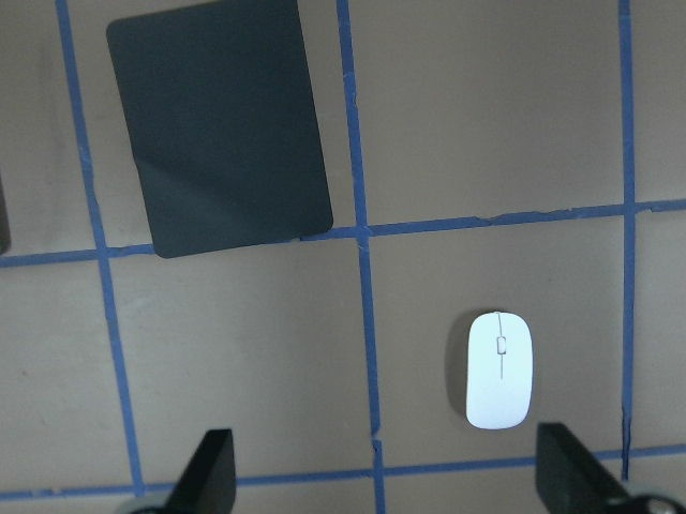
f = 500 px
Input: What's the camera depth reading for point (304, 307)?
Options: 37.7 inches | 18.2 inches
Output: 18.2 inches
Input: Give the 3D distance separating point (483, 462) and point (220, 381).
Options: 17.9 inches | 6.3 inches | 30.2 inches | 10.6 inches
Output: 10.6 inches
Input: What distance separates point (640, 469) from the camera?
Options: 19.1 inches | 39.4 inches | 81.2 inches
Output: 19.1 inches
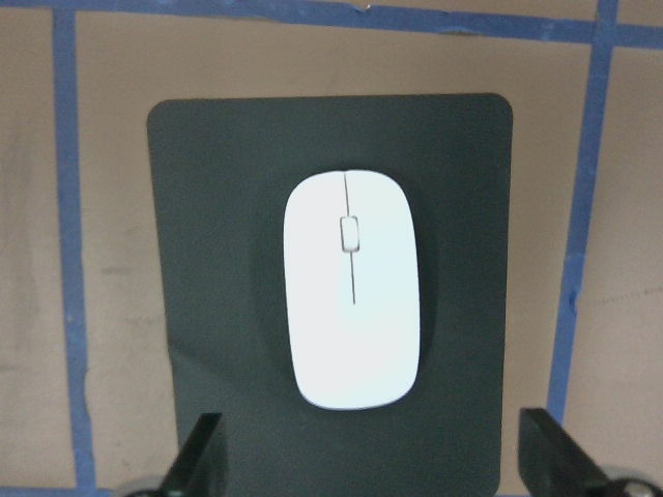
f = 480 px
Input: What's the camera depth reading for point (400, 289)?
Options: 8.2 inches | 4.2 inches
Output: 8.2 inches
Input: Give the 3D distance separating point (305, 308) and point (133, 152).
Options: 4.1 inches | 2.8 inches
Output: 4.1 inches
Input: What distance separates point (237, 357) from the camera?
Options: 9.2 inches | 6.1 inches
Output: 9.2 inches
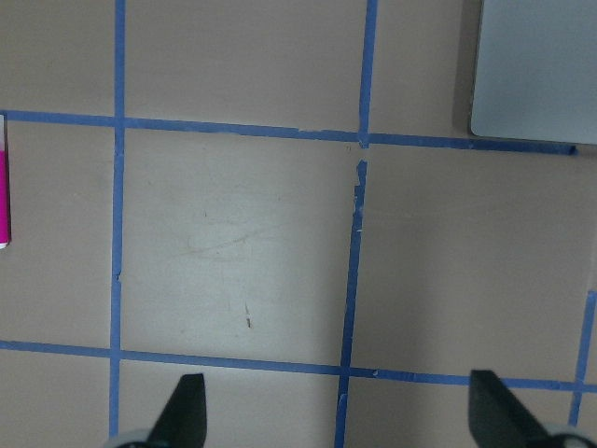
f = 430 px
Input: What's the camera depth reading for point (7, 234)?
Options: 8.8 inches | 18.1 inches
Output: 18.1 inches
Input: Give the 3D distance separating point (508, 212) and point (7, 234).
Options: 20.6 inches | 44.1 inches | 94.7 inches | 203.2 inches
Output: 20.6 inches
Input: What distance separates point (277, 397) from the camera?
Options: 27.8 inches | 40.9 inches | 12.8 inches | 18.9 inches
Output: 18.9 inches
